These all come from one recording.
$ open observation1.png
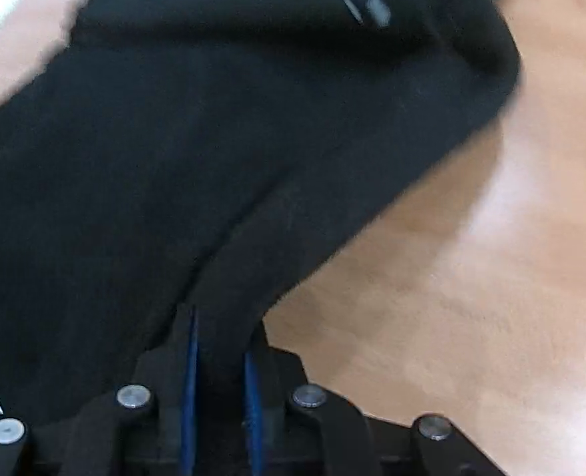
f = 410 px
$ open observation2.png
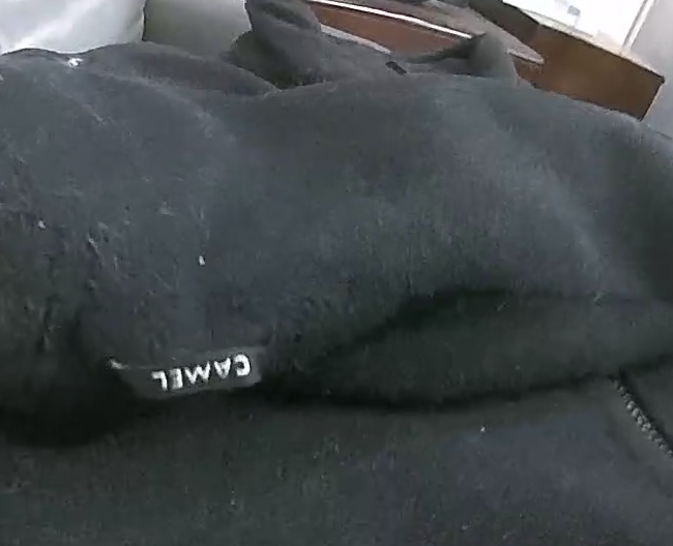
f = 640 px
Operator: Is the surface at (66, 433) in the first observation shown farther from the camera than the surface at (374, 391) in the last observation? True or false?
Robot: False.
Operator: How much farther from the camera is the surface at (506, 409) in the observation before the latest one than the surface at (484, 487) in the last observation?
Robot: 7.1 cm.
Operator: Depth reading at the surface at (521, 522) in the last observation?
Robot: About 14.6 cm.
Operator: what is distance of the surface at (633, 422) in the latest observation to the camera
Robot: About 19.1 cm.
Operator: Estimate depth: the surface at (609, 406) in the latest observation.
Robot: About 19.4 cm.
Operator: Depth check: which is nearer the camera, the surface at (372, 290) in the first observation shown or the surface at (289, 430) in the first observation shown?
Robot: The surface at (289, 430) in the first observation shown.
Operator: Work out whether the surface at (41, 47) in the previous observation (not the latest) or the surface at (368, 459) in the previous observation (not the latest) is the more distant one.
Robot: The surface at (41, 47) in the previous observation (not the latest).
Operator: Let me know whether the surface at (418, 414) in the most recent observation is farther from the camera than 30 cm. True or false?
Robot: False.
